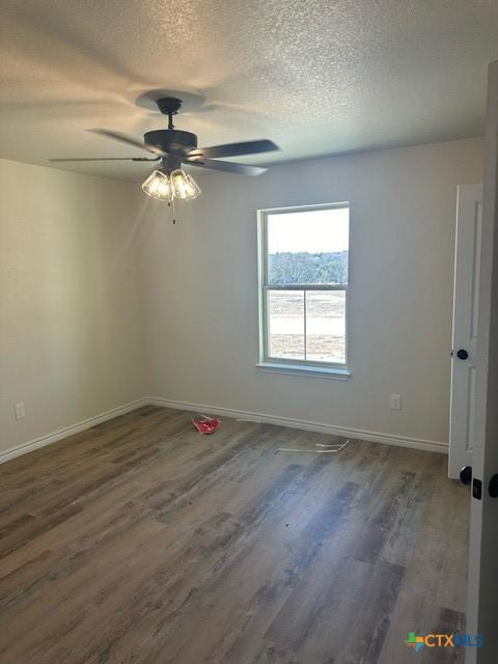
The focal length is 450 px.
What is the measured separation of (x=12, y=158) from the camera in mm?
3537

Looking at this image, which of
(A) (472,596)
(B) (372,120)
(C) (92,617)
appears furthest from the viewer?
(B) (372,120)

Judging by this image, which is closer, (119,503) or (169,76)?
(169,76)

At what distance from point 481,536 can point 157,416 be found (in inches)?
154

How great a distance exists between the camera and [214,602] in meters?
2.08

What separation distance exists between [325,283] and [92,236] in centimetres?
231

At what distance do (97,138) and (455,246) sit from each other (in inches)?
101

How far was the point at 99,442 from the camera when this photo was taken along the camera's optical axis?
4.06 meters

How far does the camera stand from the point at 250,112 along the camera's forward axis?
2.61 m

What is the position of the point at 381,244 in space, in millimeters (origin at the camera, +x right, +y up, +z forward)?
(1094, 725, 3693)

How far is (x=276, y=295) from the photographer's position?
14.2 feet

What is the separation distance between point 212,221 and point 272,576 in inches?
127

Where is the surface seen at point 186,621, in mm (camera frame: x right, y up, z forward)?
(-276, -1275, 1965)

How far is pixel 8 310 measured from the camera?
3.70 meters

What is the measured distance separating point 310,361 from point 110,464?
1.98m

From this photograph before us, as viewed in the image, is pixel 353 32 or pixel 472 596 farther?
pixel 353 32

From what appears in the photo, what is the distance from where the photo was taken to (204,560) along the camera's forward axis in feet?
7.79

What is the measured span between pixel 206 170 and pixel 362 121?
68.7 inches

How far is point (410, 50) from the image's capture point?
1900 millimetres

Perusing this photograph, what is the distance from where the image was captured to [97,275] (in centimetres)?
449

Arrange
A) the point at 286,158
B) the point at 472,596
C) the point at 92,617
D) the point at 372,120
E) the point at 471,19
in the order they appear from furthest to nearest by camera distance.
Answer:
1. the point at 286,158
2. the point at 372,120
3. the point at 92,617
4. the point at 471,19
5. the point at 472,596

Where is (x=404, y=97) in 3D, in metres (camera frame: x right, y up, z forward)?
(0.84, 1.27, 2.42)

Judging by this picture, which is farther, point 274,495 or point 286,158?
point 286,158
